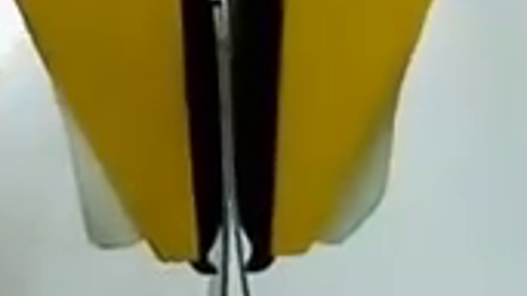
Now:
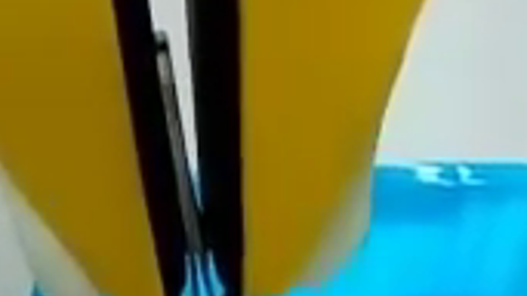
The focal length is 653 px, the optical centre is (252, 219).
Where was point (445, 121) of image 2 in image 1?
out of view
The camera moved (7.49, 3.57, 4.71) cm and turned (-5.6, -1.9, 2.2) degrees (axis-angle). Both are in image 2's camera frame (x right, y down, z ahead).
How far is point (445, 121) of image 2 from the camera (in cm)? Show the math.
Same point in image 1: out of view, so can't triangulate
Depth: about 23.8 cm
